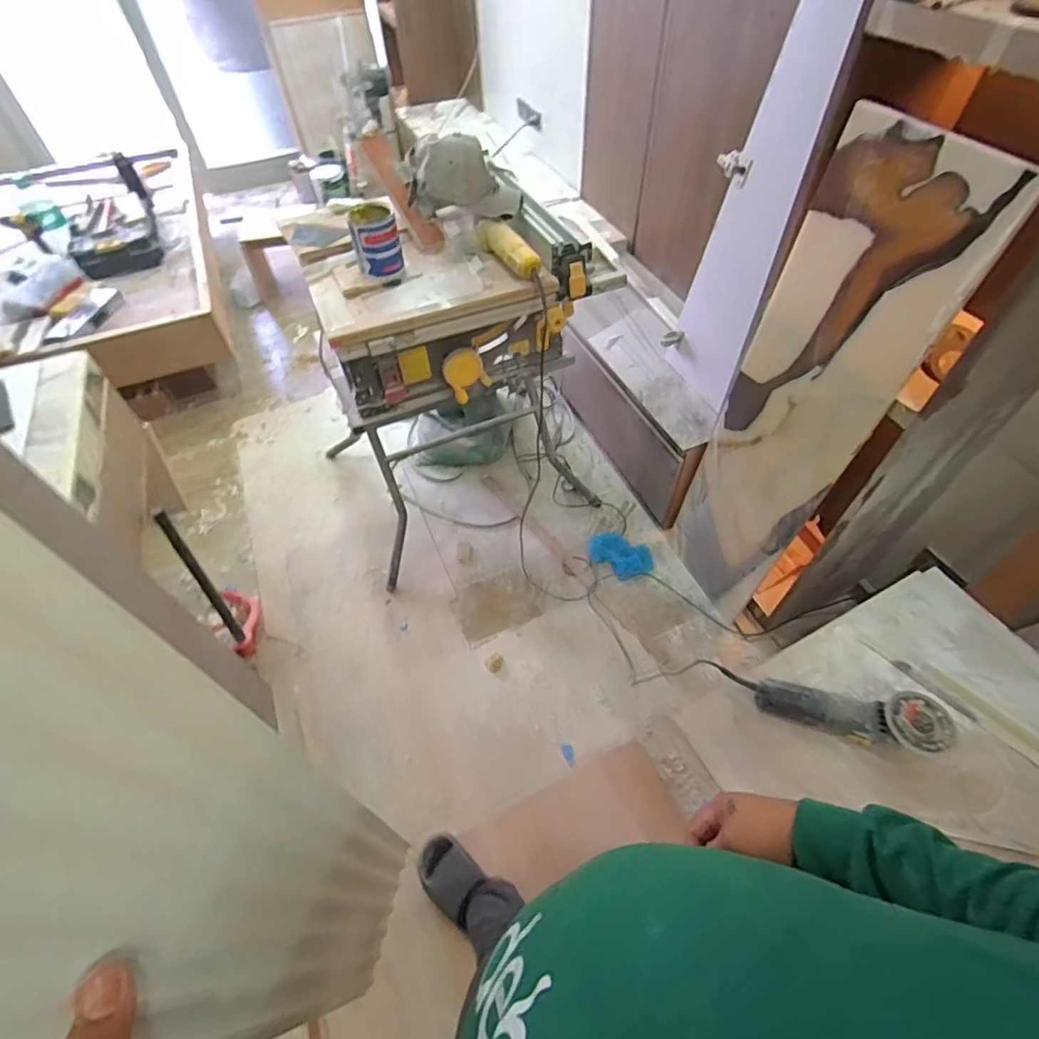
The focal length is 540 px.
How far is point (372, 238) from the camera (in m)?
1.10
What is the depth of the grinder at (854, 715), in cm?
85.9
